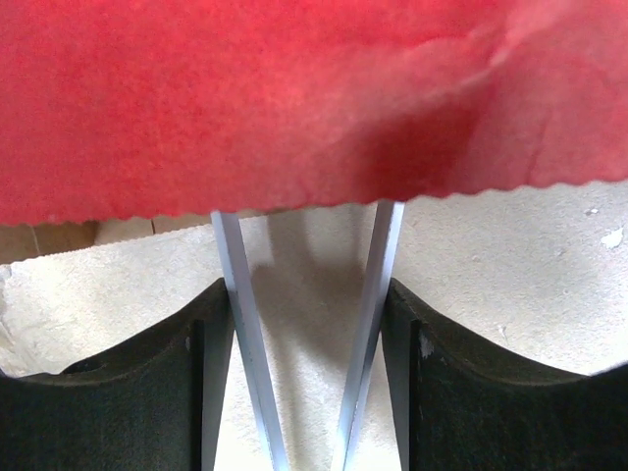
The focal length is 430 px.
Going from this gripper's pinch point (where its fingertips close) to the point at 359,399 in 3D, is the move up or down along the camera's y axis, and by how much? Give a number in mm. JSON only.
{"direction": "down", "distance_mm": 39}

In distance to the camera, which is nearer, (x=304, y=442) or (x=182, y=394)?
(x=182, y=394)

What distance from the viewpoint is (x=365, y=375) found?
0.467 ft

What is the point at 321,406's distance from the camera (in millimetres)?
162

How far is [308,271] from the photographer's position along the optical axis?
0.506ft

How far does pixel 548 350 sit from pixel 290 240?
0.319 feet

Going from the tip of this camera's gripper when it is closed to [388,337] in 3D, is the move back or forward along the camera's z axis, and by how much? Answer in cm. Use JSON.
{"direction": "back", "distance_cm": 1.9}

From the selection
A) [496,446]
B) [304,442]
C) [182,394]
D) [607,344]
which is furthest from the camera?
[304,442]

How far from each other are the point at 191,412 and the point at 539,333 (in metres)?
0.117

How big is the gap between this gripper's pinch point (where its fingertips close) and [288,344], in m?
0.027

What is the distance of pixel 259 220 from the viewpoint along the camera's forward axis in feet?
0.506

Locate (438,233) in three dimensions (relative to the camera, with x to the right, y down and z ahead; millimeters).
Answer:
(42, -1, 145)

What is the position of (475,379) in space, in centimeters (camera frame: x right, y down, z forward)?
(2.4, 2.1, 6.3)

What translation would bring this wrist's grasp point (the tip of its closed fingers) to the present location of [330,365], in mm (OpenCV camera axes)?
(8, 31, 9)

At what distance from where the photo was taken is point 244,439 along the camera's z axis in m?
0.169

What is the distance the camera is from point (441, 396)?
0.078 metres

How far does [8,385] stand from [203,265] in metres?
0.120

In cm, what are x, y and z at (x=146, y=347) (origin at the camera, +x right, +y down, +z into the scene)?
(-3.4, 2.3, 8.5)

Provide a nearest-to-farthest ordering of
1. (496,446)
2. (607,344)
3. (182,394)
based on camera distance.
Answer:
(496,446) → (182,394) → (607,344)

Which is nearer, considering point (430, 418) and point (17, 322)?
point (430, 418)

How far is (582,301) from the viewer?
14.1 centimetres

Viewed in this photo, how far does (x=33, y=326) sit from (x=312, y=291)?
12.3 centimetres

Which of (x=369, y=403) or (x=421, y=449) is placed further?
(x=369, y=403)

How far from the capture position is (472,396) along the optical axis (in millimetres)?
63

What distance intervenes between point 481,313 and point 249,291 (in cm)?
8.0

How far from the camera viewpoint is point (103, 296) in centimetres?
17.0

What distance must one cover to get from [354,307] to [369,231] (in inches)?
1.12
